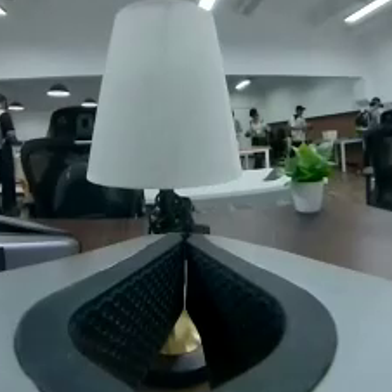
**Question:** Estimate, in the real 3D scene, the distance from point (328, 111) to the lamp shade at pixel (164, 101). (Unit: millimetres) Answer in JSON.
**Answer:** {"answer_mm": 5684}

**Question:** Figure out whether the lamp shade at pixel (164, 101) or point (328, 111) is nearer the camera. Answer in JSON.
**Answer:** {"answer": "lamp shade at pixel (164, 101)"}

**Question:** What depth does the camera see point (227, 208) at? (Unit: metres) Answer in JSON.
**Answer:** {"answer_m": 1.076}

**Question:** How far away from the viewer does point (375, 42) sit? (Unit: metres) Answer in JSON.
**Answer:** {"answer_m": 3.742}

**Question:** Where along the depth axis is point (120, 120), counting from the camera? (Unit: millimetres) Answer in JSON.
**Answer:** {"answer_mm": 192}

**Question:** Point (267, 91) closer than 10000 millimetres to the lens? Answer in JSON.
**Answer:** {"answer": true}

